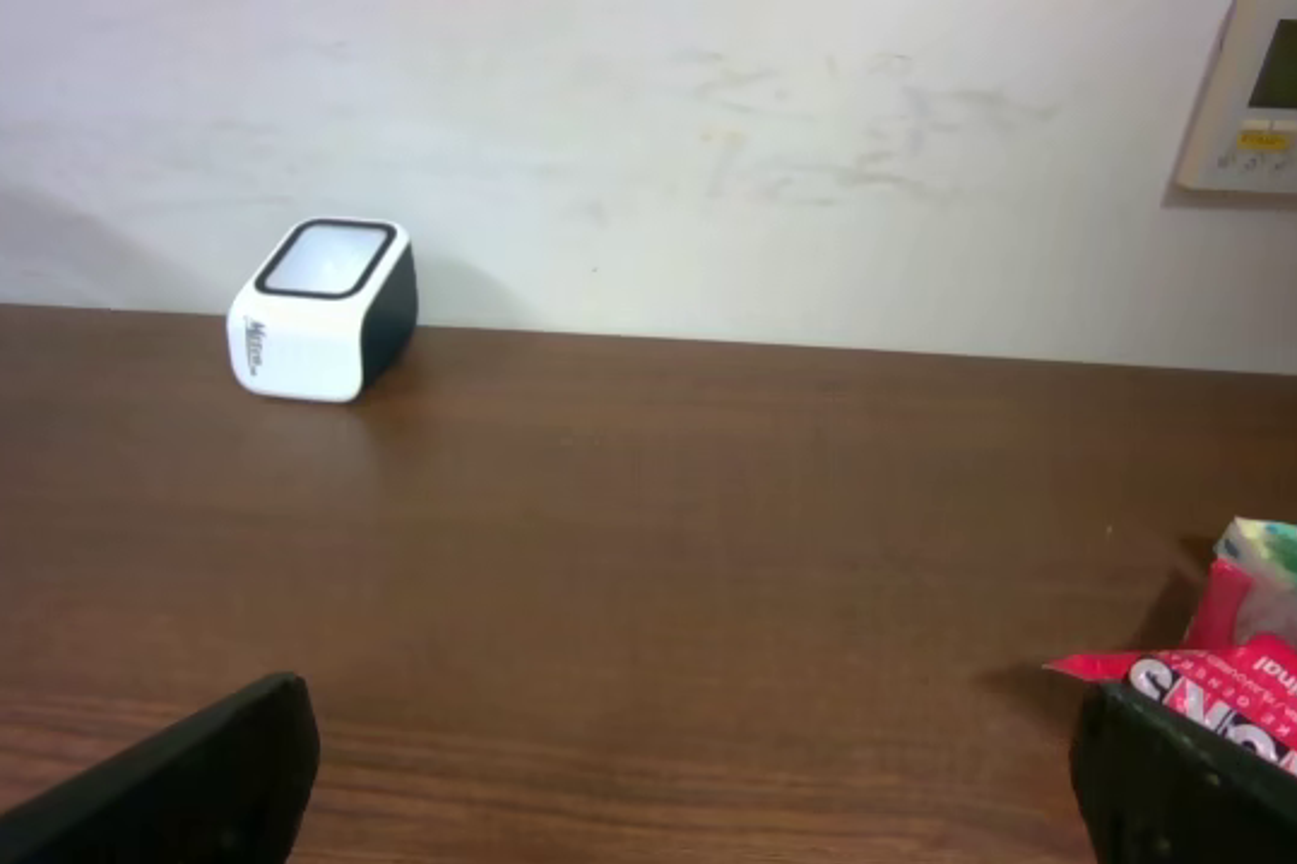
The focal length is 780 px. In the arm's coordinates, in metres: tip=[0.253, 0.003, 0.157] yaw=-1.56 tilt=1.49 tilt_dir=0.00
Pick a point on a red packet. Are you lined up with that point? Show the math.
Red packet: at (1288, 699)
Spot straight below the gripper: below the image
Offset right in the image ≈ 0.207 m
Offset up in the image ≈ 0.119 m
Image right, in the arm's axes = (cos(yaw), sin(yaw)) = (cos(-1.56), sin(-1.56)) = (0.011, -1.000)
Image up, in the arm's axes = (-sin(yaw), cos(yaw)) = (1.000, 0.011)
Move = offset right × image right + offset up × image up = 0.207 × (0.011, -1.000) + 0.119 × (1.000, 0.011) = (0.121, -0.206) m
Target = tip + move = (0.253, 0.003) + (0.121, -0.206) = (0.374, -0.203) m
Distance to move = √(0.121² + (-0.206)²) = 0.239 m
Lined up (within 0.02 m)? 0.239 ≥ 0.02, so no
